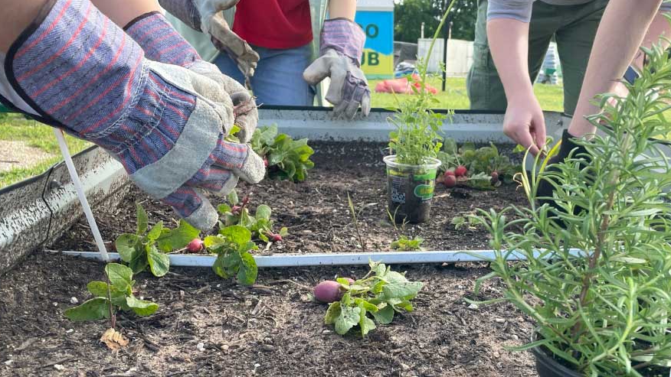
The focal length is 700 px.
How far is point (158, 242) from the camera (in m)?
0.908
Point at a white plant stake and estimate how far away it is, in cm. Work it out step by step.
Location: (81, 194)
Endpoints: (57, 129), (106, 261)
Size in pixels = √((106 − 57)² + (261 − 129)²) = 141 px
Real size ≈ 17.7 cm
Distance from the camera = focal length × real size ÷ size in pixels = 700 × 17.7 ÷ 141 = 87.9 cm
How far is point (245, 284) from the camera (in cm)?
88.0
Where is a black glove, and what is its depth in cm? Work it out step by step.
Location: (554, 167)
Endpoints: (546, 203), (572, 135)
Size in pixels = √((572 − 546)² + (203 − 135)²) = 73 px
Real size ≈ 10.5 cm
Distance from the camera = focal length × real size ÷ size in pixels = 700 × 10.5 ÷ 73 = 100.7 cm
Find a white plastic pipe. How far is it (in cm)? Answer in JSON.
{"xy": [343, 258], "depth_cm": 93.4}
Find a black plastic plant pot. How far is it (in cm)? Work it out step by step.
Location: (410, 189)
Endpoints: (410, 222), (411, 164)
Size in pixels = √((411 − 410)² + (222 − 164)²) = 58 px
Real size ≈ 9.7 cm
Distance from the camera = focal length × real size ÷ size in pixels = 700 × 9.7 ÷ 58 = 117.1 cm
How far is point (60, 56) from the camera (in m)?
0.686
